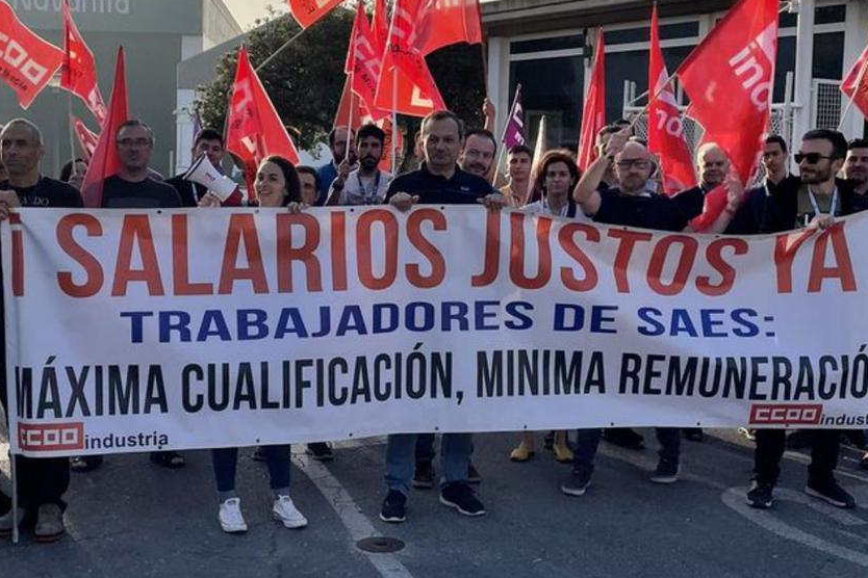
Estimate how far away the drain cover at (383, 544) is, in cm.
461.3
